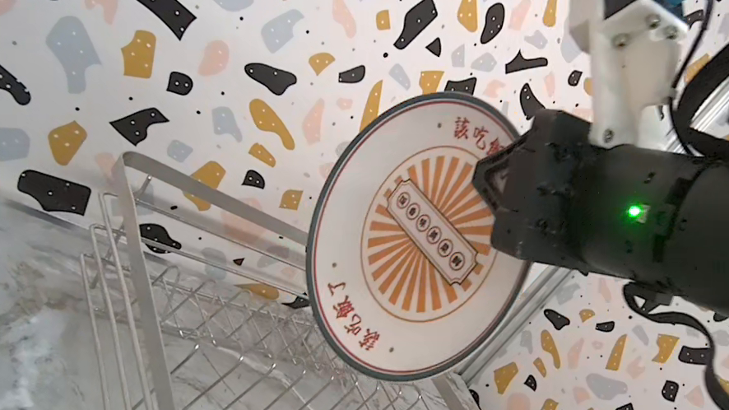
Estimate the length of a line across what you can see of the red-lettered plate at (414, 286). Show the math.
Real size ~ 16.3 cm
Edge pixels: (403, 103), (427, 375)
Apparent size = sqrt((427 - 403)**2 + (375 - 103)**2) = 273 px
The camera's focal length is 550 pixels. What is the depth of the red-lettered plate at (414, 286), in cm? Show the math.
Depth = focal length * real size / apparent size = 550 * 16.3 / 273 = 32.8 cm
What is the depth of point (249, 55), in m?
0.518
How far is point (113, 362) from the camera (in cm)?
41.2
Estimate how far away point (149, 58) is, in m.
0.478
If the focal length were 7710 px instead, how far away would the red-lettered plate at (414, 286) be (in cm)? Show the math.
Depth = focal length * real size / apparent size = 7710 * 16.3 / 273 = 460.3 cm
